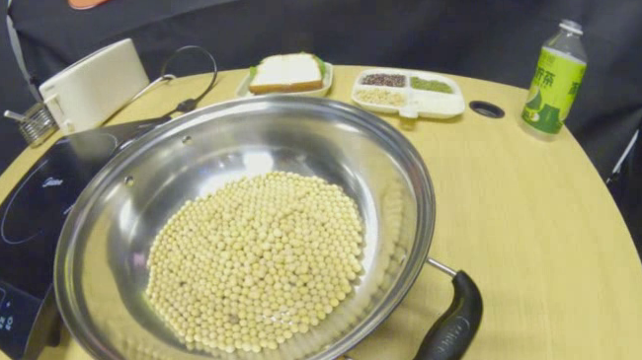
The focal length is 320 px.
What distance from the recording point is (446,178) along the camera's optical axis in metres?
0.318

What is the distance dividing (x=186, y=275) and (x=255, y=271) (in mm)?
58

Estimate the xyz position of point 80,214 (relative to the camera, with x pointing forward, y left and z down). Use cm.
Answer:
(21.7, 20.7, 1.8)

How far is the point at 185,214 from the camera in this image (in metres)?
0.270

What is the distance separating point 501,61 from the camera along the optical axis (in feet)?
2.040

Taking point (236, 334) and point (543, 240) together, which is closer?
point (236, 334)

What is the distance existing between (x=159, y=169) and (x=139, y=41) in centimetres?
66.8

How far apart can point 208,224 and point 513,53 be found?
2.454 ft

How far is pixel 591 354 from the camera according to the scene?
144mm

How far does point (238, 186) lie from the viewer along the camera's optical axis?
286 millimetres

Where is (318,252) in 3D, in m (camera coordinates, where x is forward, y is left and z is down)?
(0.227, 0.002, 0.059)

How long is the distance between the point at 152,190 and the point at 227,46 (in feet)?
1.947

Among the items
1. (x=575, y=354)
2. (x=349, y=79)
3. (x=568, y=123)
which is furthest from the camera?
(x=568, y=123)

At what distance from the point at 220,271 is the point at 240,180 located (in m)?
0.103

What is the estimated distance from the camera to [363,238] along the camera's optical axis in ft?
0.740

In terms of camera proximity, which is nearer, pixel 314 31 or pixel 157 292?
pixel 157 292

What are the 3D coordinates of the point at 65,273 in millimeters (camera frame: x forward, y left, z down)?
(172, 193, 63)

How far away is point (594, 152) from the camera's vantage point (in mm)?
639

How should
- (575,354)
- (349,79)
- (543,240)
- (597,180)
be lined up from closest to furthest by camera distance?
(575,354)
(543,240)
(597,180)
(349,79)

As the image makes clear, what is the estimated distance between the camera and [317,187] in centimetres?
26.9

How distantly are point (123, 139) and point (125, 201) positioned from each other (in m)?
0.150

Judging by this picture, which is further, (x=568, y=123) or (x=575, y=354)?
(x=568, y=123)

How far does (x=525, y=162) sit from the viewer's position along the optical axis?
33.3 cm
